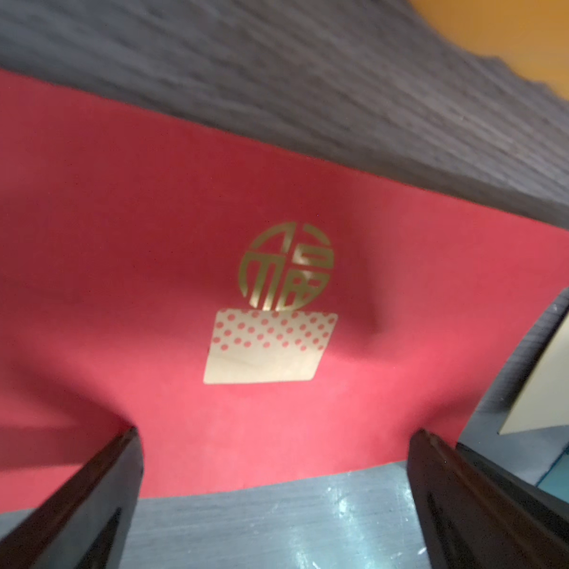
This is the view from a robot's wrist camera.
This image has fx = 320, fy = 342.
Q1. If I flick the red envelope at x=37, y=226 sideways toward whichever left-or-right border of the image is closest, does it go left or right? Answer in JSON.
A1. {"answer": "left"}

Q2. Which half of the photo, right or left, would you crop off to get rid of the red envelope? Answer in JSON.
A2. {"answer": "left"}

